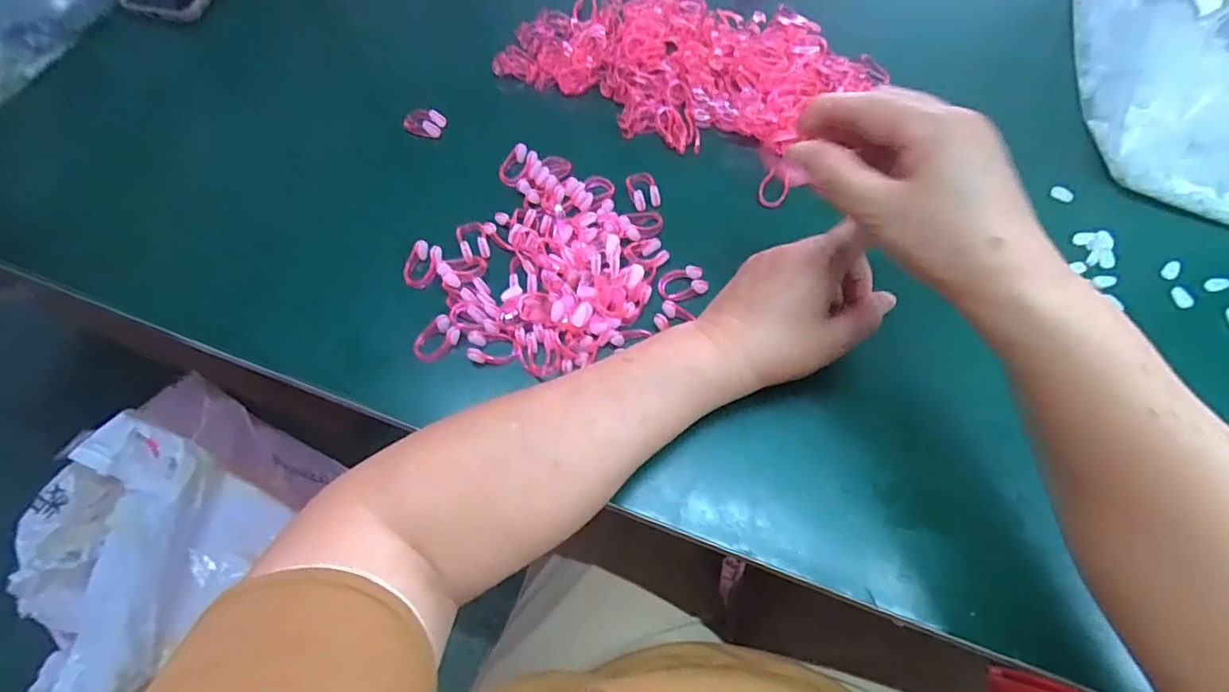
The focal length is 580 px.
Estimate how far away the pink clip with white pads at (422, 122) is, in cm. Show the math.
Edges: (402, 123), (447, 123)
Physical span: about 3.9 cm
Apparent span = 447 - 402 = 45 px
Depth = focal length * physical span / apparent span = 580 * 3.9 / 45 = 50.3 cm
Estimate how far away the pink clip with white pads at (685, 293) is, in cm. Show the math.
Edges: (657, 293), (703, 278)
Physical span: about 3.5 cm
Apparent span = sqrt((703 - 657)^2 + (293 - 278)^2) = 48 px
Depth = focal length * physical span / apparent span = 580 * 3.5 / 48 = 42.3 cm
